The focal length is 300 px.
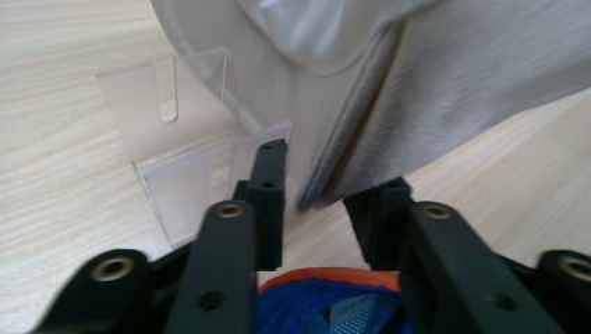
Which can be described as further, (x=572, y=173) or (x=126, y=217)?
(x=572, y=173)

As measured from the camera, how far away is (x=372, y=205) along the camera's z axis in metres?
0.086

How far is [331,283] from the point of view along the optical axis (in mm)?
113

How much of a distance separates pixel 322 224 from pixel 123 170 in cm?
12.7

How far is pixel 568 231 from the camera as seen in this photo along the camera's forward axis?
8.40 inches

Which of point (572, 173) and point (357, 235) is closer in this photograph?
point (357, 235)

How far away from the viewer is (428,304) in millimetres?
66

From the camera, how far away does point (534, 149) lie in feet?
0.870

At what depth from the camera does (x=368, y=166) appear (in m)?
0.083

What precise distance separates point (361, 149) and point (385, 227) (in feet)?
0.077

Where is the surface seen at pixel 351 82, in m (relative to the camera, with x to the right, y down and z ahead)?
(0.014, -0.020, 0.073)

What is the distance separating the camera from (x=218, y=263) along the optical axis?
0.190 feet

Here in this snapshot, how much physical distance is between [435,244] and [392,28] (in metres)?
0.047

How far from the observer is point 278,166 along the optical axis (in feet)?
0.307

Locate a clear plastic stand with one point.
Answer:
(174, 139)

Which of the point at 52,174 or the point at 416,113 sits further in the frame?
the point at 52,174

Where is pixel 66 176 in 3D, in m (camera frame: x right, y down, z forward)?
(-0.135, 0.006, 0.177)
